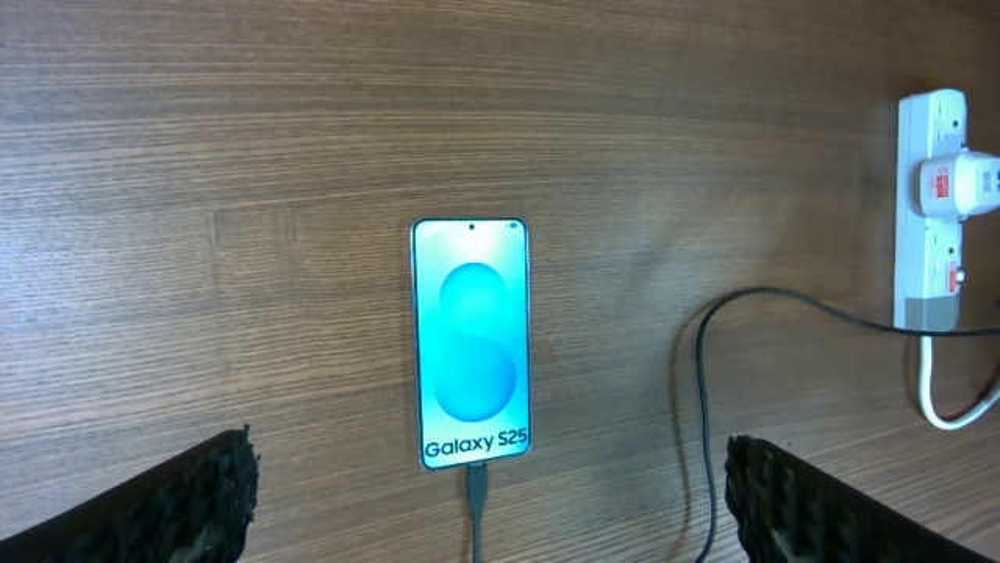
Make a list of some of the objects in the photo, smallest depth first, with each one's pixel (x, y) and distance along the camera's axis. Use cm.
1. blue smartphone: [471, 277]; 29.6 cm
2. black charging cable: [477, 474]; 31.1 cm
3. white plug adapter: [957, 186]; 39.0 cm
4. white power strip: [928, 274]; 42.8 cm

